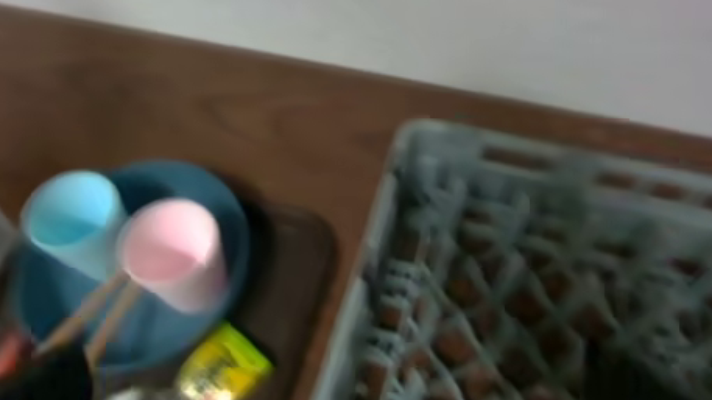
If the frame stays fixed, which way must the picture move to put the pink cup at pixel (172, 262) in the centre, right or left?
right

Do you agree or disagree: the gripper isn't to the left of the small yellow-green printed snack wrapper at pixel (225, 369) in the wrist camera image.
agree

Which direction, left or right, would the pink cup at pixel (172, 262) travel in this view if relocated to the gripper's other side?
right

